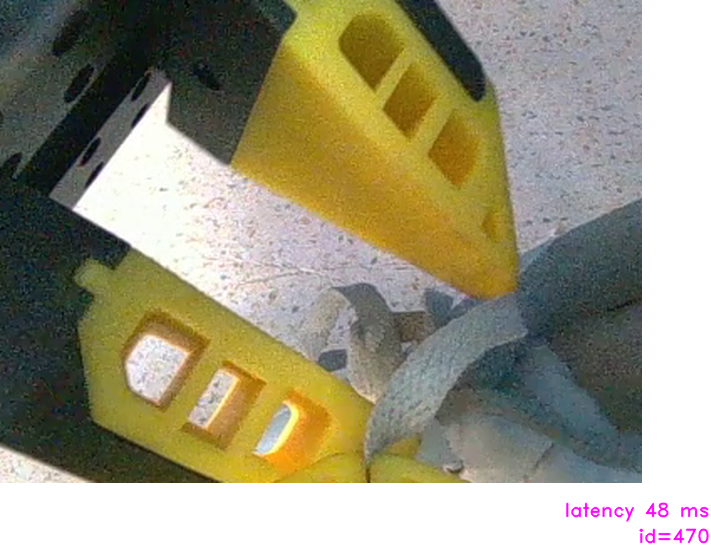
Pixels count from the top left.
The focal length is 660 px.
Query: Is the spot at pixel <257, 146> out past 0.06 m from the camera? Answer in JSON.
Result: {"estimate": true}
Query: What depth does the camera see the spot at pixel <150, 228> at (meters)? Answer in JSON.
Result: {"estimate_m": 0.354}
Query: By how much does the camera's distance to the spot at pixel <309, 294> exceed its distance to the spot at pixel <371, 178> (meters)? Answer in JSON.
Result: {"estimate_m": 0.180}
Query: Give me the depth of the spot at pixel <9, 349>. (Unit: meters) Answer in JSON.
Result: {"estimate_m": 0.079}
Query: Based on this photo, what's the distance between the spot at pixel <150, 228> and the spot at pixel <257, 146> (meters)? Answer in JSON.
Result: {"estimate_m": 0.240}
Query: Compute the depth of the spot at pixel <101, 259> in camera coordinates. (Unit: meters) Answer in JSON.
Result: {"estimate_m": 0.083}
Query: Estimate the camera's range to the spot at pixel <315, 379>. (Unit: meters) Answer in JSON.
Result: {"estimate_m": 0.097}
